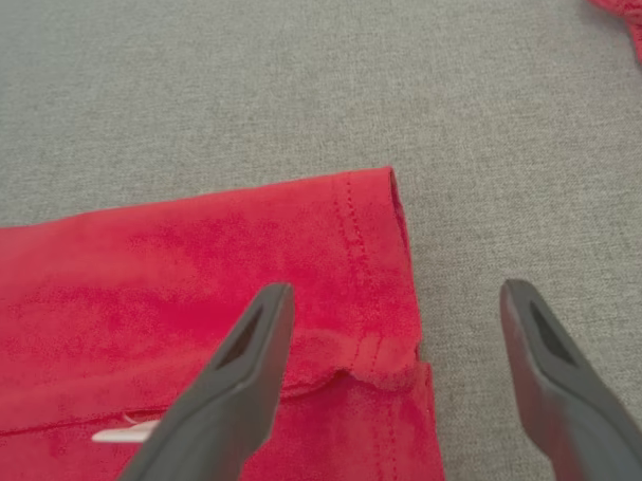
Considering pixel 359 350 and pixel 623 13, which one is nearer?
pixel 359 350

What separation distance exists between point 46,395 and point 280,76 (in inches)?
6.41

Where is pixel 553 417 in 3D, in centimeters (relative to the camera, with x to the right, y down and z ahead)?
(3.6, 2.7, 7.4)

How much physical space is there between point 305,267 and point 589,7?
0.680ft

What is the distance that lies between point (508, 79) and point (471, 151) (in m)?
0.05

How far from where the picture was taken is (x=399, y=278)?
0.15 m

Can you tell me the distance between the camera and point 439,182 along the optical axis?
0.646ft

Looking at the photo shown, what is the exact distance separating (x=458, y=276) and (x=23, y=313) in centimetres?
14.1

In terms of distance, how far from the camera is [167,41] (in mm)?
292

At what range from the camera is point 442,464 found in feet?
0.44

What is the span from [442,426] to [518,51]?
0.582 ft

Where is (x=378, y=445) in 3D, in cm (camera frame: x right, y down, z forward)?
(1.6, 5.7, 14.1)

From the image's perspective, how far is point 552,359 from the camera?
0.08 m

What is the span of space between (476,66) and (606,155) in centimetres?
7.6

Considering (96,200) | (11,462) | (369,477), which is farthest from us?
(96,200)

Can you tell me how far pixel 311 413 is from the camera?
0.498 feet

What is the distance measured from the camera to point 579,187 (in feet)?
0.60

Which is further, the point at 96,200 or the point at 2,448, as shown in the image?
the point at 96,200

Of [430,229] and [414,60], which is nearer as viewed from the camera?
[430,229]

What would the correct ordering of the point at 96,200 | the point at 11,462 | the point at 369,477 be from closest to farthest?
the point at 369,477 → the point at 11,462 → the point at 96,200

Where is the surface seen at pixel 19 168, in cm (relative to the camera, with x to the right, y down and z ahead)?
(-12.5, -3.0, 24.6)

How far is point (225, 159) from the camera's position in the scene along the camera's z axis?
225 mm

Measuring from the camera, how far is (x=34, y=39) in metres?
0.32
